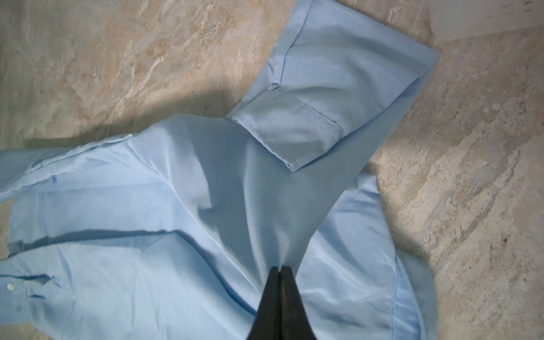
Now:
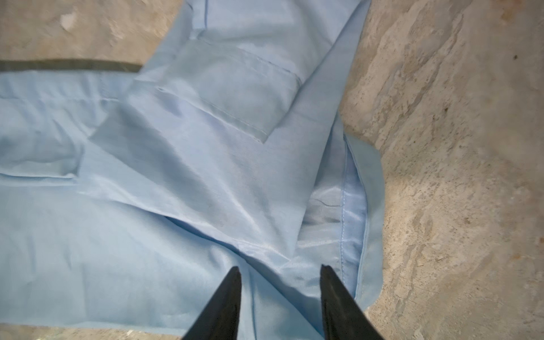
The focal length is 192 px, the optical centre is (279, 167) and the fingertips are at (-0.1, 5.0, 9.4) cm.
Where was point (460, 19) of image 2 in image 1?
[516, 155]
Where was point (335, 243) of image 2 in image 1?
out of view
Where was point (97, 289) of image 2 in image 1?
out of view
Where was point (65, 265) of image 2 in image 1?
[155, 325]
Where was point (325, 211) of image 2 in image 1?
[375, 315]
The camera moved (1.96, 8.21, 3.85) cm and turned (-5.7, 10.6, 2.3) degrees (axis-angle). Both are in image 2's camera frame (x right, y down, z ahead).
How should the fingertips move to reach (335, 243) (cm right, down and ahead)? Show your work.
Same point in image 1: out of view, so can't triangulate
Estimated depth ≈ 17.7 cm
Right of the camera ≈ 5.2 cm
Down from the camera ≈ 6.6 cm
From the fingertips = (right, down, depth) − fingertips = (5.2, 6.6, 17.7) − (-0.1, 5.0, 9.4) = (5.3, 1.6, 8.3) cm
Would the fingertips close on that exact spot? no
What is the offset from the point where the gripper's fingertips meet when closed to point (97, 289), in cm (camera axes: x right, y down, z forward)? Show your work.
Same point in image 1: out of view, so can't triangulate
Estimated depth ≈ 19.1 cm
Right of the camera ≈ -18.3 cm
Down from the camera ≈ 11.5 cm
From the fingertips = (right, down, depth) − fingertips = (-18.3, 11.5, 19.1) − (-0.1, 5.0, 9.4) = (-18.2, 6.5, 9.7) cm
Would the fingertips close on that exact spot? no
